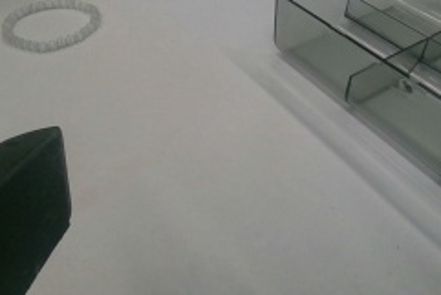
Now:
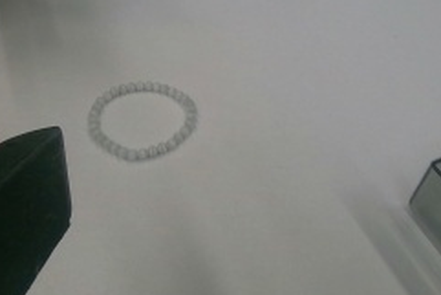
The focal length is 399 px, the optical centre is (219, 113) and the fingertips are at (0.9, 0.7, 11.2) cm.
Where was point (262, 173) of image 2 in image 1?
[159, 46]
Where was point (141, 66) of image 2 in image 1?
out of view
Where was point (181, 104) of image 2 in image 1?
[87, 12]
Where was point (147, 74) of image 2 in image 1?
out of view
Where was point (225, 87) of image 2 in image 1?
out of view
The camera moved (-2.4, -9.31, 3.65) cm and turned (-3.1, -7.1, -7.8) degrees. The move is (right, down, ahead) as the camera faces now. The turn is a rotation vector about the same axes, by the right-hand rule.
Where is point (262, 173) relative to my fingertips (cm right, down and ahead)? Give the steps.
Match in image 1: (159, 46)
Lens distortion: small
With the camera's turn undone = (159, 46) rotated by (3.1, 7.1, 7.8) degrees = (219, 20)
Disparity in y = 20 - 173 = -153 px
Pixels from centre = 20 - 113 = -93 px
Depth = (focal length * move down - pixels from centre * move ahead) / disparity = (399 * (-9.31) - (-93) * 3.65) / (-153) = (-3714.69 - (-339.45)) / (-153) = -3375.24 / (-153) = 22.1 cm
Right of the camera = (x - centre x) * depth / focal length = (262 - 219) * 22.1 / 399 = 2.4 cm
Down from the camera = (y - centre y) * depth / focal length = (173 - 113) * 22.1 / 399 = 3.3 cm
Offset = (right, down, depth) - fingertips = (2.4, 3.3, 22.1) - (0.9, 0.7, 11.2) = (1.5, 2.6, 10.9) cm
Between the fingers? no
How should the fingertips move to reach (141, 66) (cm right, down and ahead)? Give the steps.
Match in image 1: out of view, so can't triangulate
Depth by eye ≈ 28.3 cm
Right of the camera = (x - centre x) * depth / focal length = (141 - 219) * 28.3 / 399 = -5.5 cm
Down from the camera = (y - centre y) * depth / focal length = (66 - 113) * 28.3 / 399 = -3.3 cm
Offset = (right, down, depth) - fingertips = (-5.5, -3.3, 28.3) - (0.9, 0.7, 11.2) = (-6.4, -4.0, 17.1) cm
Between the fingers? no
